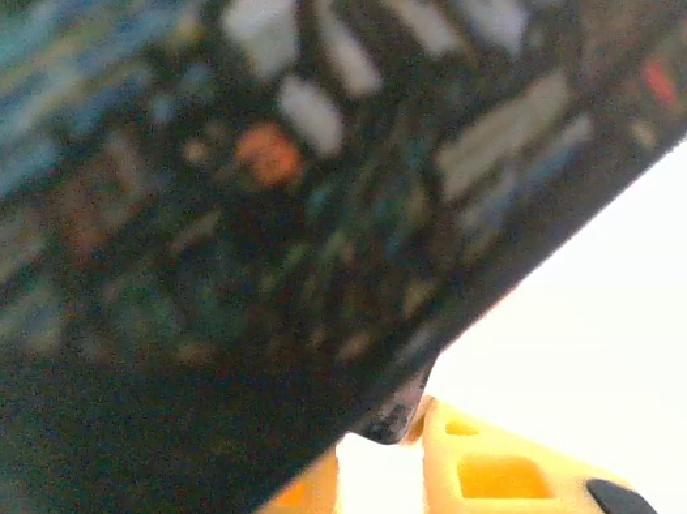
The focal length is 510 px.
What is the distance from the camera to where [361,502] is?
15.5 cm

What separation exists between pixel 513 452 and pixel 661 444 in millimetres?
136

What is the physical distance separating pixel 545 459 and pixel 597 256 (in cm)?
9.2

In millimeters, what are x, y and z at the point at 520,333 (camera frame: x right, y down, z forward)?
(52, 22, 147)

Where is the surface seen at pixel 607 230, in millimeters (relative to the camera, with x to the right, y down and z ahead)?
(76, -8, 141)

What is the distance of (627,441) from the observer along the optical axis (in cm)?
16.6

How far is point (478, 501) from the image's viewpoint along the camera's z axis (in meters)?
0.060

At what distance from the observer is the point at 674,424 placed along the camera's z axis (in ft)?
0.551

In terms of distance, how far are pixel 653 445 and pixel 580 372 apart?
0.150 feet

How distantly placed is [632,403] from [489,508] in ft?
0.429

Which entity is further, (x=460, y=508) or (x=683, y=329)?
(x=683, y=329)

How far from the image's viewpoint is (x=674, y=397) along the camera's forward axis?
0.538ft

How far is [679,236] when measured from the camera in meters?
0.146

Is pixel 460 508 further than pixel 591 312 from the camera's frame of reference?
No

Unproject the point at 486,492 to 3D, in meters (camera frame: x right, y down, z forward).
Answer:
(0.020, 0.033, 0.070)

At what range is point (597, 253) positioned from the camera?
14.3 centimetres

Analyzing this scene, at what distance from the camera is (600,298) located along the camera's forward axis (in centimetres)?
14.8

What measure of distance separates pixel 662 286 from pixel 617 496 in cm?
11.4

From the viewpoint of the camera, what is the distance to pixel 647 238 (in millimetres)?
144
